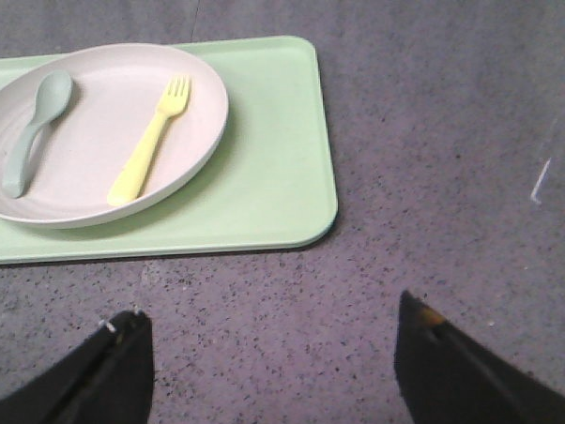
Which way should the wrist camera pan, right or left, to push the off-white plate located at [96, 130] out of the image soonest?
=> Right
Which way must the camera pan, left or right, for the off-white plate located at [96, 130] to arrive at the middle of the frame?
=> Left
